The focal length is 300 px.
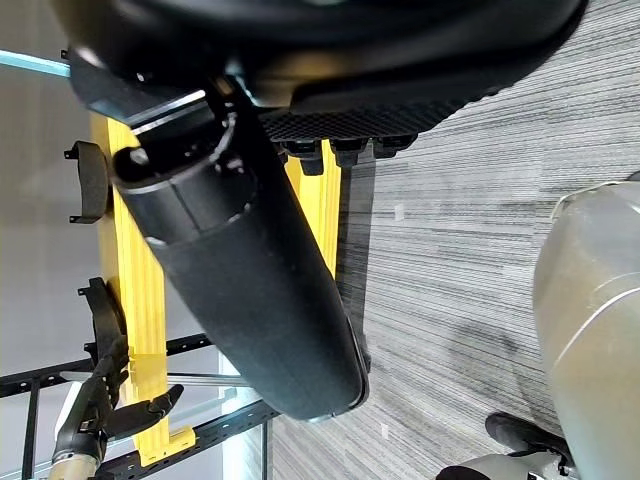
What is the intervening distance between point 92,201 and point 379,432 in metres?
0.899

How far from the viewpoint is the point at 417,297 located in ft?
2.499

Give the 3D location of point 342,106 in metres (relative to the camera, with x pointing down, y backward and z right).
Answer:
(-0.029, -0.062, 0.005)

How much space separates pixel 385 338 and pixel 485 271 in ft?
1.080

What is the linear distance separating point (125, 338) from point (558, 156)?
2.669 ft

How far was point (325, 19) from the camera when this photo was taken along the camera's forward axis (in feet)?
0.147

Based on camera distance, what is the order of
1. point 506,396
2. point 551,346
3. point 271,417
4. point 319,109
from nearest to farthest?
1. point 319,109
2. point 551,346
3. point 506,396
4. point 271,417

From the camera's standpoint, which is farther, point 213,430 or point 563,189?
point 213,430

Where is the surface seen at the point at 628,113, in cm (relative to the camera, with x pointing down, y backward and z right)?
(-21.1, -46.9, 48.6)

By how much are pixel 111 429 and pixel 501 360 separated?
692 mm

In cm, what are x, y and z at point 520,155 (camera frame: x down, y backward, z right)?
(-17.8, -58.3, 38.6)

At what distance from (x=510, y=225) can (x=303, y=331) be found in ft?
2.104

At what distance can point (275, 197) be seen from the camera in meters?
0.073

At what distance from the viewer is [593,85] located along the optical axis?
1.638ft

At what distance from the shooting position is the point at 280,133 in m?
0.077

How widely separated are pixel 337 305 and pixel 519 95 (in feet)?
2.252

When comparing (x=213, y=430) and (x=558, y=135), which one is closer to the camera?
(x=558, y=135)

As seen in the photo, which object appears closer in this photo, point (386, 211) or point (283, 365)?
point (283, 365)

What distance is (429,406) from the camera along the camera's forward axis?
2.467 ft

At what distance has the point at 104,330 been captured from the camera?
1.686 feet

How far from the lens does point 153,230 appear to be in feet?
0.214

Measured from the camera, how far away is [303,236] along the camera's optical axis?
0.276ft

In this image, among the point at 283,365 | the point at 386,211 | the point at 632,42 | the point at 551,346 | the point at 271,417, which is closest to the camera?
the point at 283,365
